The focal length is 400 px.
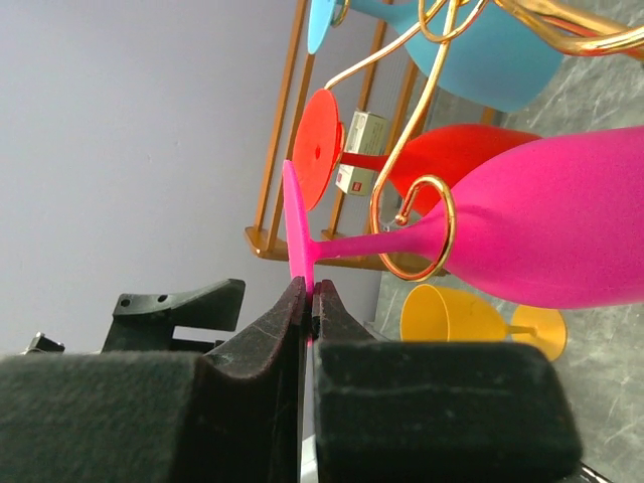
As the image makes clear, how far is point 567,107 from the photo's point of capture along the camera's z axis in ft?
1.52

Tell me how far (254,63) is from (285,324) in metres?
0.69

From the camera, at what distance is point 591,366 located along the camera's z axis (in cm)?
40.2

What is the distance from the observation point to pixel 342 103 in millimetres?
771

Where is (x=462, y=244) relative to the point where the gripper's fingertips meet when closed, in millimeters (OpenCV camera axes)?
(58, -15, 14)

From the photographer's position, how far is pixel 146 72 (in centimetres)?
63.3

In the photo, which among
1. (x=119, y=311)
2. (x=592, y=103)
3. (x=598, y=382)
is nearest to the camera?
(x=119, y=311)

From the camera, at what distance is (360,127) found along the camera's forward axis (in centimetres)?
53.2

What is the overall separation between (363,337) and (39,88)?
710mm

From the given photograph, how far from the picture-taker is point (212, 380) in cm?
3.9

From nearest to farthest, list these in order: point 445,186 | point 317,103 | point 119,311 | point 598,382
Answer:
point 445,186 → point 317,103 → point 119,311 → point 598,382

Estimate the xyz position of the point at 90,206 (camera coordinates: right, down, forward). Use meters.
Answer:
(-0.387, -0.051, 0.634)

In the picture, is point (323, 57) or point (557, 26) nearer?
point (557, 26)

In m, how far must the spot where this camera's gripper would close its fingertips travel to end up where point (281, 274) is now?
0.63

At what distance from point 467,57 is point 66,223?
634mm

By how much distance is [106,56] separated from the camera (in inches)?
24.03

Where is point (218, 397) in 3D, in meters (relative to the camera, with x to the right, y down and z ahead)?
(-0.011, 0.017, 0.041)

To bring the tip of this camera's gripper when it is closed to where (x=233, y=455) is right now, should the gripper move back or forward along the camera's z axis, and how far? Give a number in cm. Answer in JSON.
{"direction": "back", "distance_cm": 10.3}

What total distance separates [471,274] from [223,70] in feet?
2.10

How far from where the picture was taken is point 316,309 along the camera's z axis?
0.11 metres

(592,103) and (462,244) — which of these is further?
(592,103)

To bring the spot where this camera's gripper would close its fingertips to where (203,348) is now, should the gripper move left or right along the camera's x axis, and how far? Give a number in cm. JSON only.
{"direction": "left", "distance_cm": 10.0}

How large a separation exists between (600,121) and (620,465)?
1.133 ft

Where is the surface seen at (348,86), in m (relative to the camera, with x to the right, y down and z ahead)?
(0.037, -0.296, 0.766)

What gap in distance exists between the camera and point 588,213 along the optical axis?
0.459ft

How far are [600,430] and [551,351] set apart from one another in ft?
0.28

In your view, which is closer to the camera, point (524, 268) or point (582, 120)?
point (524, 268)
